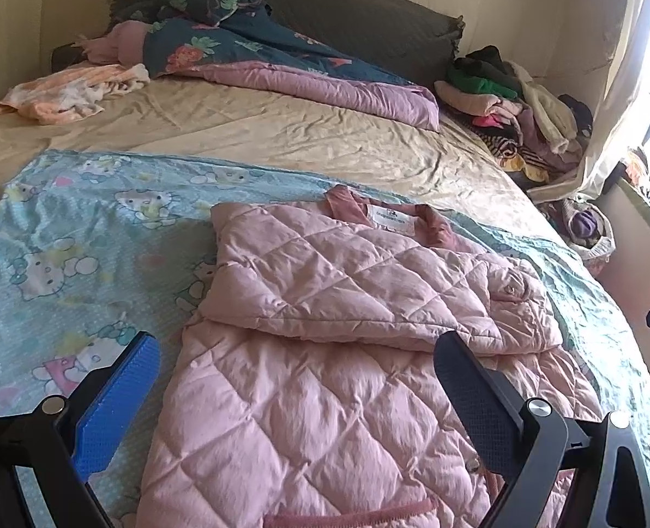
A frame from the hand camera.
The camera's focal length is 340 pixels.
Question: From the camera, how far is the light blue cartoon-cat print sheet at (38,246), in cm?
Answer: Depth: 33.0 cm.

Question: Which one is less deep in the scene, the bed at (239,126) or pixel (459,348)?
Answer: Pixel (459,348) is the nearer one.

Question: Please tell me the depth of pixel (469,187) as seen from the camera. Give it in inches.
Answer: Around 35.9 in.

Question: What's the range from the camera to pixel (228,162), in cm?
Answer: 60.1 cm, roughly.

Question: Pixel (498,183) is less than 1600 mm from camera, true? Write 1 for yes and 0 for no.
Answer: 1

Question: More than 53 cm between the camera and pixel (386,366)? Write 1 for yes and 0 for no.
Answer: 0

